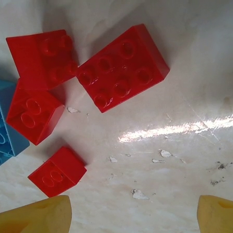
* **3D dist the red bricks at x=122, y=67 to the small red brick at x=57, y=171:** 11.4 cm.
* **the red bricks at x=122, y=67 breadth:** 3.2 cm.
* **the red bricks at x=122, y=67 real-world length:** 5.0 cm.
